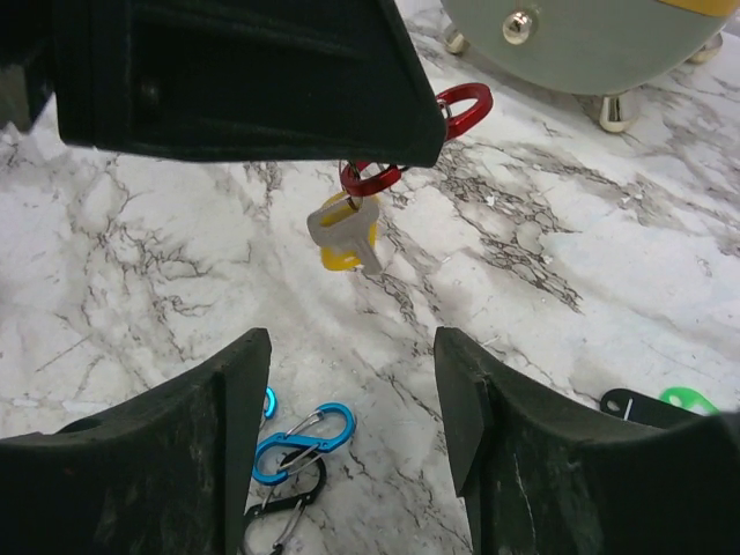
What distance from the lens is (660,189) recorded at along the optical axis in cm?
29.4

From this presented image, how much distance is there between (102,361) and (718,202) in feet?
1.244

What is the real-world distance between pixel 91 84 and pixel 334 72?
4.8 centimetres

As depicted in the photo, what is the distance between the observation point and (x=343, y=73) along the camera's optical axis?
0.100 m

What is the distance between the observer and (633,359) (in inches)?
9.01

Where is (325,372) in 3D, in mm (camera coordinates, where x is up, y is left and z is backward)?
(-48, 24, -234)

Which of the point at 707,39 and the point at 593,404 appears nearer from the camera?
the point at 593,404

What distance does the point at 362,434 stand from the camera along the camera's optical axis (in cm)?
21.5

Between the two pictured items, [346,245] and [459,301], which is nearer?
[346,245]

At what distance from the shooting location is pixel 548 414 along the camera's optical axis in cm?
7.7

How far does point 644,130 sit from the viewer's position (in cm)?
32.8

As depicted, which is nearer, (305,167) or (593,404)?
(593,404)

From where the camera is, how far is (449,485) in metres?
0.202

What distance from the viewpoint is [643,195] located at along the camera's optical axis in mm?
291

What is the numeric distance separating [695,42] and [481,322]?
0.634ft

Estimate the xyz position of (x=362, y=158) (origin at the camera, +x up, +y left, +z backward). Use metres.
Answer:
(0.030, 0.002, -0.114)

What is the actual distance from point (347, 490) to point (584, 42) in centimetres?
30.0
